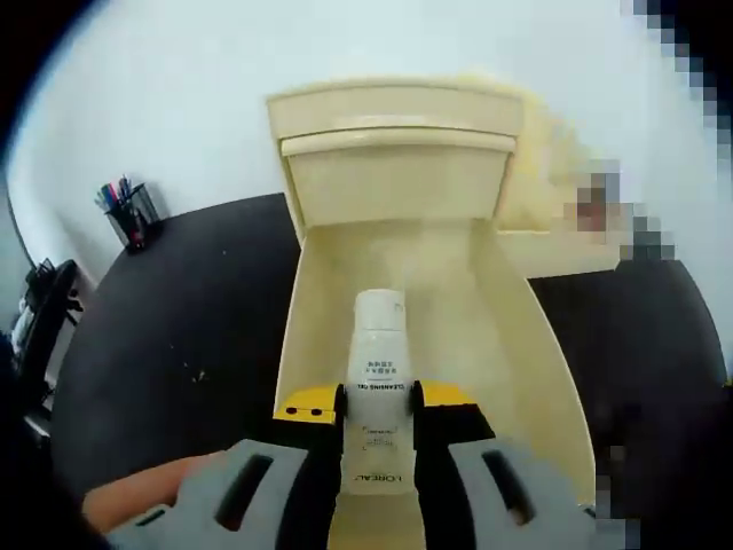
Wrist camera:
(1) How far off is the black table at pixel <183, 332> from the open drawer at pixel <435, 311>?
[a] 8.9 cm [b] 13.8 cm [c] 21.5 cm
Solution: [c]
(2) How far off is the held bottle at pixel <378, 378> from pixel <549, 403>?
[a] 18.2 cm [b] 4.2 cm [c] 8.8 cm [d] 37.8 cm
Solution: [c]
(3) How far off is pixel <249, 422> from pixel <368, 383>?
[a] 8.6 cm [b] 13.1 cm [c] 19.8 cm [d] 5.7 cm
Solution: [a]
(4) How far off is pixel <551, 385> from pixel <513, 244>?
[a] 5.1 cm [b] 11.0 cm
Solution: [b]
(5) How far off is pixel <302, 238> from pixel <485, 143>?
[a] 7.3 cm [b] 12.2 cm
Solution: [b]
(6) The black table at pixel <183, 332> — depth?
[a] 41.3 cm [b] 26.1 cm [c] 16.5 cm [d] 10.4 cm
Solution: [c]
